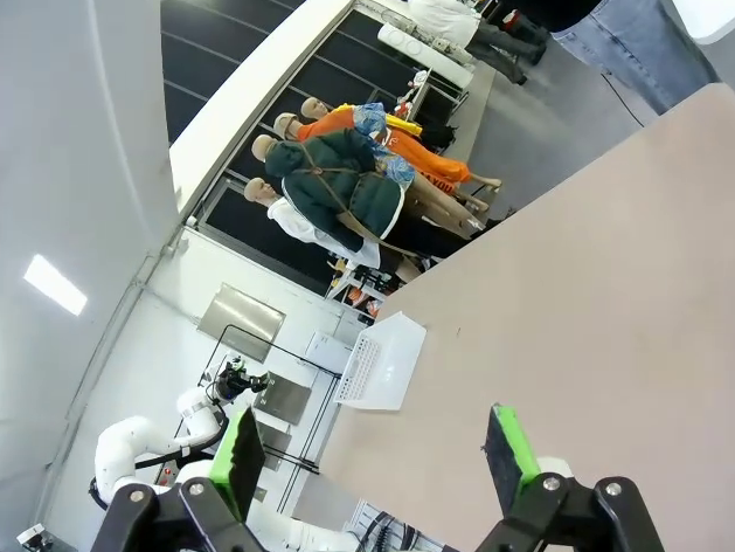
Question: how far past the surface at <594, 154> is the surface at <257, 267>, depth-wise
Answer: By about 2.46 m.

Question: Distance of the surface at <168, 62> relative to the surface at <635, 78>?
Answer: I'd say 5.04 m.

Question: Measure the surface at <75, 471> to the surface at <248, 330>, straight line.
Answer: It's about 2.42 m.

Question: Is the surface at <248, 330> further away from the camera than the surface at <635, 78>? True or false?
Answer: true

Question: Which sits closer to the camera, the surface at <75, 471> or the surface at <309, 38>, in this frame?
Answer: The surface at <75, 471> is nearer.

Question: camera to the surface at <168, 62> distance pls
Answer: Around 4.23 m.

